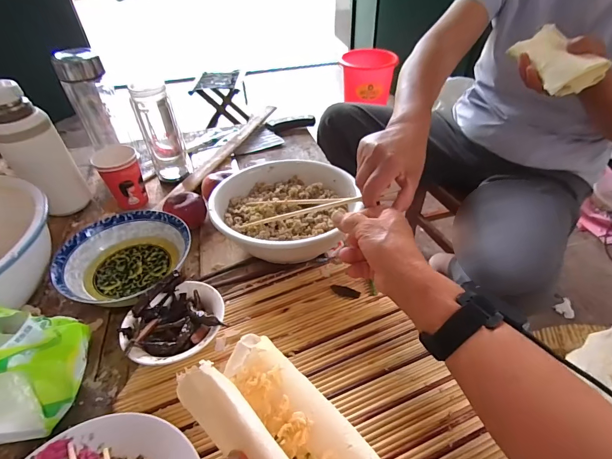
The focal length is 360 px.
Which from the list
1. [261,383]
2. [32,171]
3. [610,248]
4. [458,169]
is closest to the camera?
[261,383]

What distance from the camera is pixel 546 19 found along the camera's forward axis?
0.650 metres

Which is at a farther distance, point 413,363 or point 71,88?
point 71,88

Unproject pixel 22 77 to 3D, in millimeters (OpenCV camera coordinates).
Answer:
(-1589, -849, 2087)

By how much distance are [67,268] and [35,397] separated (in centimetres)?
20.7

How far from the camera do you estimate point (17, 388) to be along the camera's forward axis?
33.3cm

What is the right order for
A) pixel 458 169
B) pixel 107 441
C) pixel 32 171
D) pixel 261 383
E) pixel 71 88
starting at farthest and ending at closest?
pixel 458 169, pixel 71 88, pixel 32 171, pixel 107 441, pixel 261 383

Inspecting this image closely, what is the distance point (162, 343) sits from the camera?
386 millimetres

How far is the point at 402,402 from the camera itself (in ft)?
1.163

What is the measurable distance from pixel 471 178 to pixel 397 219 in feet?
2.040

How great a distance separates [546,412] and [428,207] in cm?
121.9

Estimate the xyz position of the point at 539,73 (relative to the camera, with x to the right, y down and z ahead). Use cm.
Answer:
(35.3, -23.4, 54.4)

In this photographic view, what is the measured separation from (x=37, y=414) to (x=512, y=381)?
16.63 inches

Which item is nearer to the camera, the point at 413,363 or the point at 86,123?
the point at 413,363

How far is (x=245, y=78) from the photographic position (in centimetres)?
209.3

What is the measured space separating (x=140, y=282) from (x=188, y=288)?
0.344 feet

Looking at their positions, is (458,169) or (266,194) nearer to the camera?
(266,194)

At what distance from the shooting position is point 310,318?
0.440 meters

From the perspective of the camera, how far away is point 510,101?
29.58 inches

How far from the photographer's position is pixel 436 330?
0.312 metres

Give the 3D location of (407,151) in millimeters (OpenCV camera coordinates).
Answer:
(127, -96, 450)

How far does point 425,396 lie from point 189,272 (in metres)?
0.367

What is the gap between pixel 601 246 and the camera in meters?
1.187
